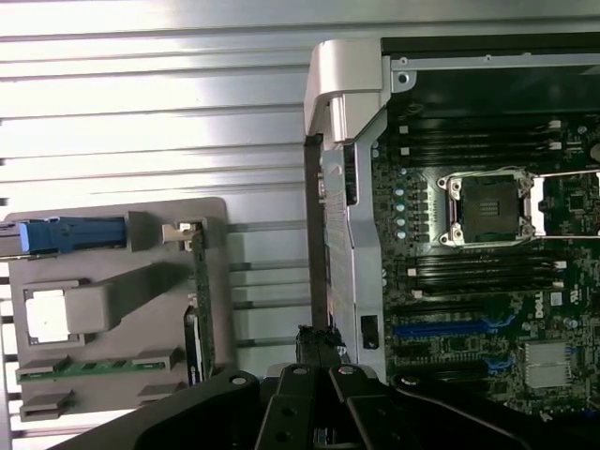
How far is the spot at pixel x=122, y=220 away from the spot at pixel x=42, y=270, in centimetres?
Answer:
11.5 cm
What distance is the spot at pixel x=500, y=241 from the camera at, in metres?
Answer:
0.363 m
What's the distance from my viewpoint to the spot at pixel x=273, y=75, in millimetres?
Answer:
371 mm
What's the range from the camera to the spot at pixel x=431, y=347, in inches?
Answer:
14.4 in
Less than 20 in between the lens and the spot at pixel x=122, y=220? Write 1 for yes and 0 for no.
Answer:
1
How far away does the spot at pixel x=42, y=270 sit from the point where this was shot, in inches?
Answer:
14.4 in
